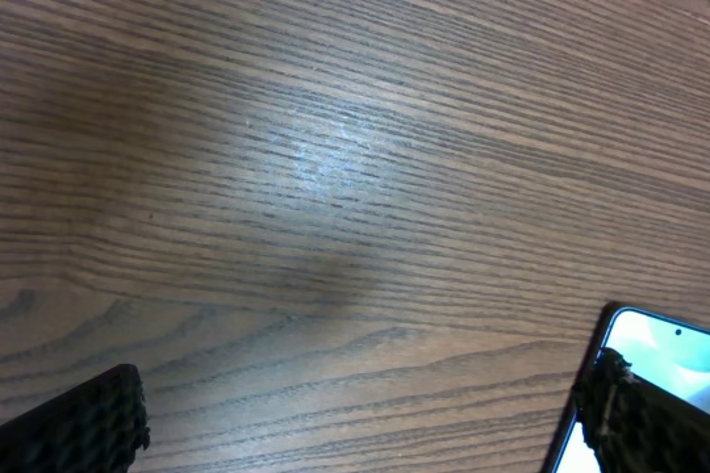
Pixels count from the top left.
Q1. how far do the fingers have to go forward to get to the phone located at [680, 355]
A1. 4.4 in.

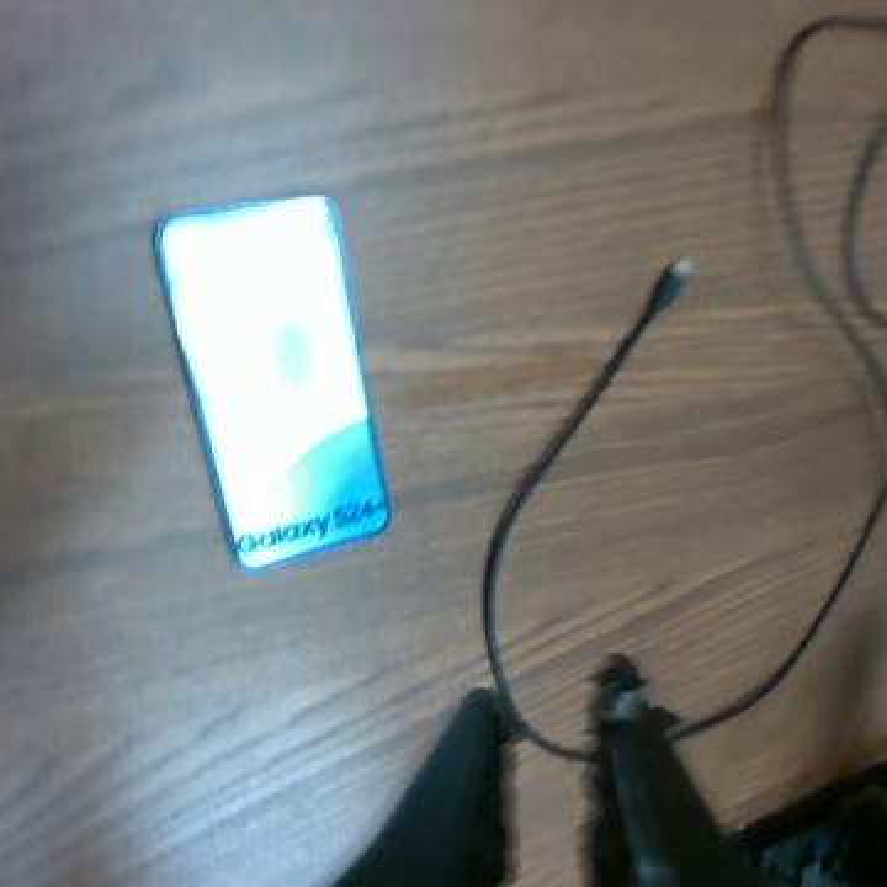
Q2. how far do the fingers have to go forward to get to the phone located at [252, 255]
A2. 10.9 in.

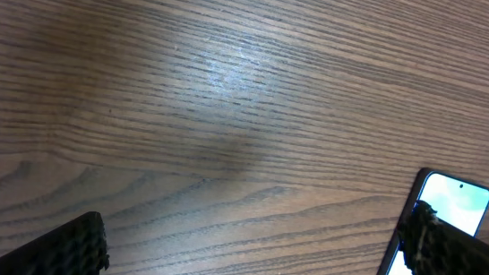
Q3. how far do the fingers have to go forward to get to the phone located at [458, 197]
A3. 4.4 in.

